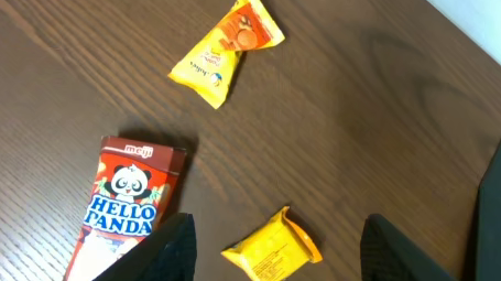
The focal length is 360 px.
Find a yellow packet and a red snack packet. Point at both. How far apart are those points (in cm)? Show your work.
Yellow packet: pixel (279, 248), depth ~ 34.5 cm
Red snack packet: pixel (139, 165), depth ~ 31.4 cm
Difference across the image ~ 15.0 cm
Depth difference = 34.5 - 31.4 = 3.1 cm
Distance = sqrt(difference across the image**2 + depth difference**2) = sqrt(15.0**2 + 3.1**2) = 15.3 cm
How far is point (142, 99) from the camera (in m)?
0.37
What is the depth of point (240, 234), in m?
0.37
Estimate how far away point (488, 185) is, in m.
0.43
